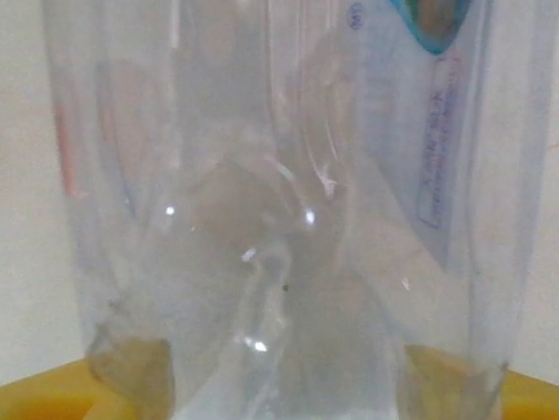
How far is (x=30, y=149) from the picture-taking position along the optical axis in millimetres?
138

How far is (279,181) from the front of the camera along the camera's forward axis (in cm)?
13.5

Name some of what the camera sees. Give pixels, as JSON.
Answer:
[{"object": "crushed clear bottle", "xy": [283, 163]}]

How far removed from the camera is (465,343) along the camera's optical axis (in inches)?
5.45

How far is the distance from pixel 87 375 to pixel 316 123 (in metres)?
0.082

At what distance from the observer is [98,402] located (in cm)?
7.0

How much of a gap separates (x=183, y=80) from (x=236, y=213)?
3.8cm

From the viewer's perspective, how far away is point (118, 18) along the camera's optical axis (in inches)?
5.24

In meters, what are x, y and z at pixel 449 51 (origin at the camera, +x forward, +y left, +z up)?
(0.129, -0.044, 0.041)

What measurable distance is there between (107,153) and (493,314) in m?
0.113

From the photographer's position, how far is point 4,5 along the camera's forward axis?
0.441 feet

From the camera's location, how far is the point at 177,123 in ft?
0.444

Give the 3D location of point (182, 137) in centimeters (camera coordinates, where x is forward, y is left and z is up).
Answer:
(13.6, 2.6, 1.9)

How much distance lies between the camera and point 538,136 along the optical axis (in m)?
0.129
